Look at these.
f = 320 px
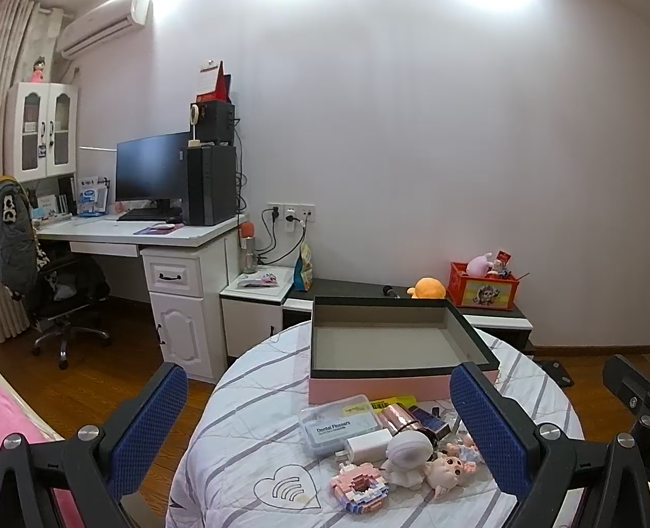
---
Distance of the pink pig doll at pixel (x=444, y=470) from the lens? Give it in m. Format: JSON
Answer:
{"estimate_m": 0.26}
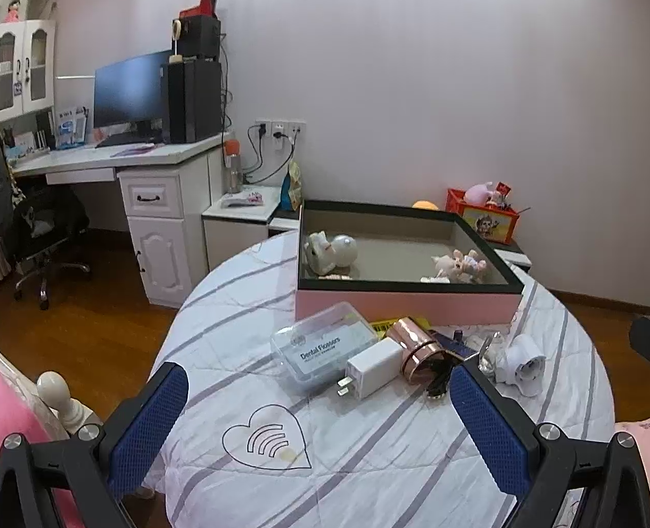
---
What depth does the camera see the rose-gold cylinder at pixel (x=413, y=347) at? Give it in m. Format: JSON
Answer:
{"estimate_m": 0.27}
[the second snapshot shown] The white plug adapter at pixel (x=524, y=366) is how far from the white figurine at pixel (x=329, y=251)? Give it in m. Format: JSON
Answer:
{"estimate_m": 0.27}
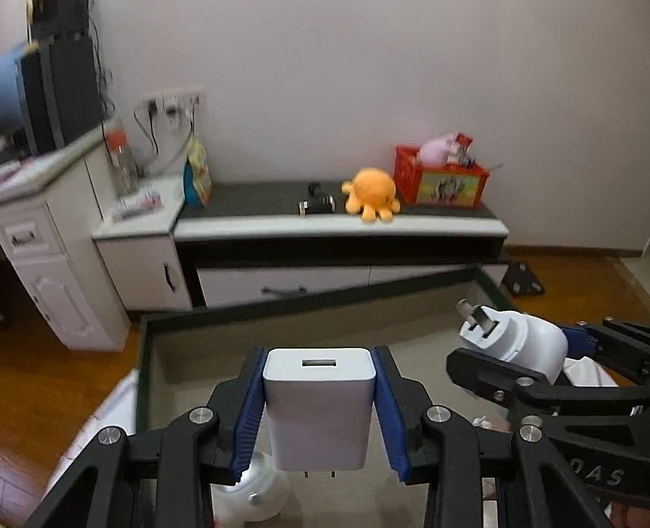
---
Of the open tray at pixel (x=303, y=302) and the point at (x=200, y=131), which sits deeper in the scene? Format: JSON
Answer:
{"estimate": "point at (x=200, y=131)"}
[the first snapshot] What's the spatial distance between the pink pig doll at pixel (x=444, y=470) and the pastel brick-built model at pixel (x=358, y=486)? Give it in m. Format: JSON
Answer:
{"estimate_m": 0.09}
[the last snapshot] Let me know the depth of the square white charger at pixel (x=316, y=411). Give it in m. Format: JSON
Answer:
{"estimate_m": 0.10}
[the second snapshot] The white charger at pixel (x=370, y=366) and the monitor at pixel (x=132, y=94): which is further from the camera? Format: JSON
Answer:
{"estimate": "monitor"}
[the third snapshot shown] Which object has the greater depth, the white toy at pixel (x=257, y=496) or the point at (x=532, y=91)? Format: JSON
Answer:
{"estimate": "point at (x=532, y=91)"}
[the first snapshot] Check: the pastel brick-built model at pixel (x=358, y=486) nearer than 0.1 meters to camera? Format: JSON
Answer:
{"estimate": false}
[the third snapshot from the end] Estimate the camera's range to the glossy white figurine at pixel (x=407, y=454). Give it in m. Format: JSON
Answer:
{"estimate_m": 0.26}
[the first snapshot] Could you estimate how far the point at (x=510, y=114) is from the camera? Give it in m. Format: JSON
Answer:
{"estimate_m": 1.31}
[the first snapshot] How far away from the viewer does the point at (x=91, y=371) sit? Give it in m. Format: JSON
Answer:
{"estimate_m": 1.30}
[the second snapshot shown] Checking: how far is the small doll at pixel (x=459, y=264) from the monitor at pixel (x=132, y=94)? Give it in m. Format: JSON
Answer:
{"estimate_m": 1.64}
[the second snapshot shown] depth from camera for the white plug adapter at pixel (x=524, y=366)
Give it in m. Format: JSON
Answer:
{"estimate_m": 0.27}
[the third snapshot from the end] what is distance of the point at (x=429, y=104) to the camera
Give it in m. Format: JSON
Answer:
{"estimate_m": 1.37}
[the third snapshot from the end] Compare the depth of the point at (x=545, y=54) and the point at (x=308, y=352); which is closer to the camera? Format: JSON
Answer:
{"estimate": "point at (x=308, y=352)"}
